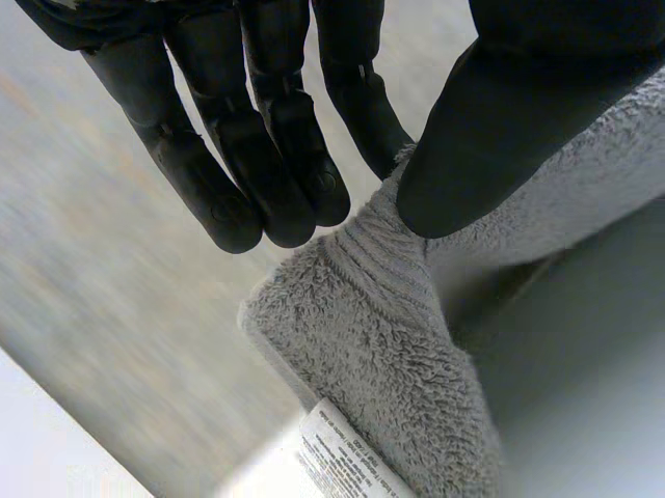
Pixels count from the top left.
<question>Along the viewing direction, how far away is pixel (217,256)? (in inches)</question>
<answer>20.5 inches or so.</answer>
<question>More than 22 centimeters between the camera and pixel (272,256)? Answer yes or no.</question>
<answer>yes</answer>
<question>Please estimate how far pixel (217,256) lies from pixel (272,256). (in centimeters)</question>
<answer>I'd say 7.0 centimeters.</answer>
